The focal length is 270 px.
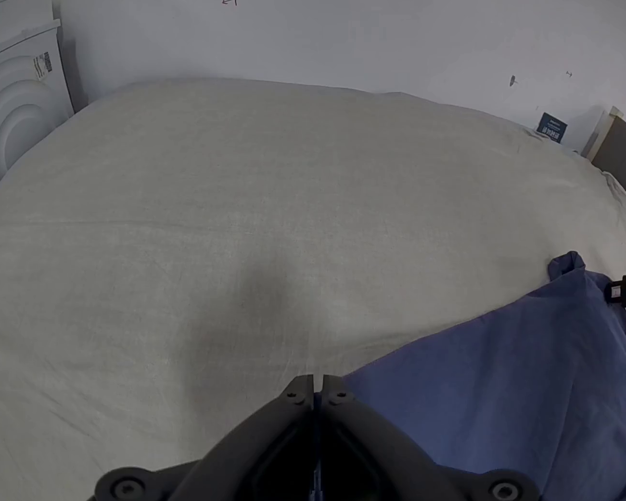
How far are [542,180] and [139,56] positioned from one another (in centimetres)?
126.3

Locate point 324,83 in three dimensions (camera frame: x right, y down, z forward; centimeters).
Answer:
(3.4, -54.5, 78.6)

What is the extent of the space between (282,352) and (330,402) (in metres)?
0.129

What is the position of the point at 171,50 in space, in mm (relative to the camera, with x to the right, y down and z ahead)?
(-469, -662, 666)

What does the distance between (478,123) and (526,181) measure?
1.056ft

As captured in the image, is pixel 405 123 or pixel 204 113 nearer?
pixel 204 113

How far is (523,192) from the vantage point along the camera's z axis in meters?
0.431

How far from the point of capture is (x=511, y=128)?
0.739m

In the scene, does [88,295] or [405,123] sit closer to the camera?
[88,295]

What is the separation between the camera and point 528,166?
528 millimetres

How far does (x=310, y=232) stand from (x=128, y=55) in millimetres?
985

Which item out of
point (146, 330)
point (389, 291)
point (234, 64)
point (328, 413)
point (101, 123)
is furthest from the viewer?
point (234, 64)

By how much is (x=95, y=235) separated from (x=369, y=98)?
0.710 meters

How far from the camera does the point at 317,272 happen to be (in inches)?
10.21

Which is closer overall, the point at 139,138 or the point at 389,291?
the point at 389,291

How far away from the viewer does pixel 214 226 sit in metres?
0.284

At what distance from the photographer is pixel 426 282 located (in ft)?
0.869

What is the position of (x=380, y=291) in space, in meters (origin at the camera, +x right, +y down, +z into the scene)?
(0.065, 0.039, 0.253)

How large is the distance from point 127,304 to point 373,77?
904mm

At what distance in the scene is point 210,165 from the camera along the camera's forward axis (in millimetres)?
362

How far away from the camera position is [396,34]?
0.649m

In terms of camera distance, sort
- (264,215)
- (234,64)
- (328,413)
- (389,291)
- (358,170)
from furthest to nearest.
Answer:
1. (234,64)
2. (358,170)
3. (264,215)
4. (389,291)
5. (328,413)

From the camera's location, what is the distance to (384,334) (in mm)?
225
